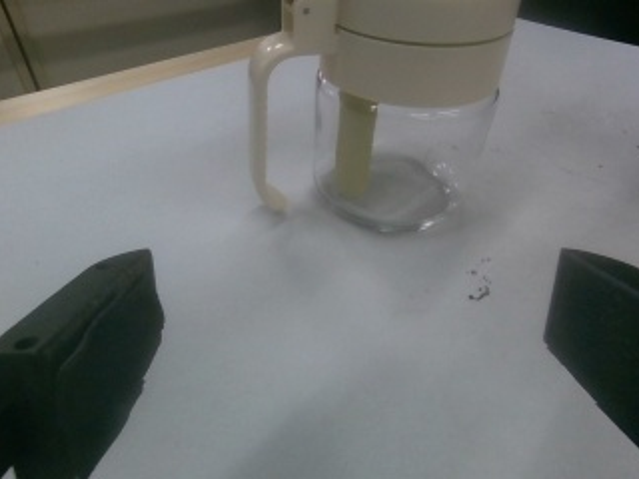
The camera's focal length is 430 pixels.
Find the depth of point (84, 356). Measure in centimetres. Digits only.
6.3
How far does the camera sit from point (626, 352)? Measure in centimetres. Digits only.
6.5
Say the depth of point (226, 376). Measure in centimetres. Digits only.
15.6
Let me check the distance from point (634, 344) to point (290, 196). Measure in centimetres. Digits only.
19.1
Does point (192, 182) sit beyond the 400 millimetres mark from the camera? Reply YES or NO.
NO
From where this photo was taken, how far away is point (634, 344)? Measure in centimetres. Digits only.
6.3
